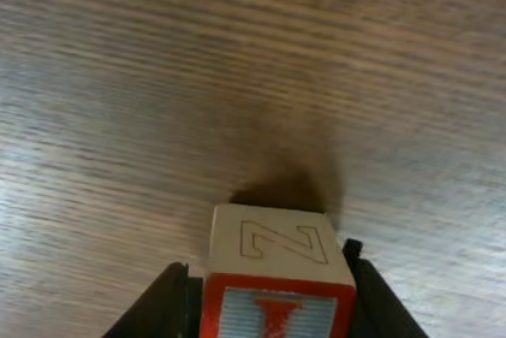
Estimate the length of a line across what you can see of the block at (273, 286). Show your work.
Physical size ≈ 2.8 cm
Opposite edges: (206, 280), (353, 295)
Apparent size = √((353 − 206)² + (295 − 280)²) = 148 px
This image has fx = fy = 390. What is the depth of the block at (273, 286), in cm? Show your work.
Depth = focal length × physical size / apparent size = 390 × 2.8 / 148 = 7.4 cm
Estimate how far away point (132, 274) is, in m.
0.119
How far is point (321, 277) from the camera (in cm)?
7.5
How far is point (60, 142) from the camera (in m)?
0.106
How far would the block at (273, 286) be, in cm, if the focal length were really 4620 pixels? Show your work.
Depth = focal length × physical size / apparent size = 4620 × 2.8 / 148 = 87.4 cm
